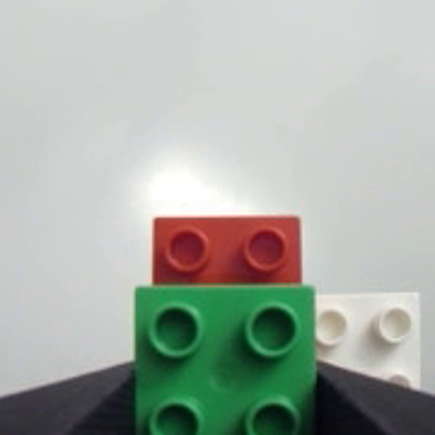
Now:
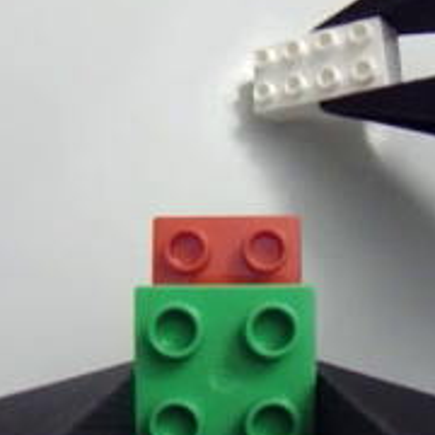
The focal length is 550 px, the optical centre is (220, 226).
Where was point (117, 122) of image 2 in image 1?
out of view
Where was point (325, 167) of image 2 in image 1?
hidden
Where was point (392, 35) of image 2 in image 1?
hidden
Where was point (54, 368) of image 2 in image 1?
out of view
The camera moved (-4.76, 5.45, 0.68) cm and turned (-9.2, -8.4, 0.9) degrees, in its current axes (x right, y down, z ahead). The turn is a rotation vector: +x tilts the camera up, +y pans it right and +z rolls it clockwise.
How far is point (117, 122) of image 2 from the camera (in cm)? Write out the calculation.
In image 1: out of view, so can't triangulate
Depth by eye ~ 24.0 cm
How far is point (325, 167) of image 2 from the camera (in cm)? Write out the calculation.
In image 1: hidden, so can't triangulate
Depth by eye ~ 25.1 cm
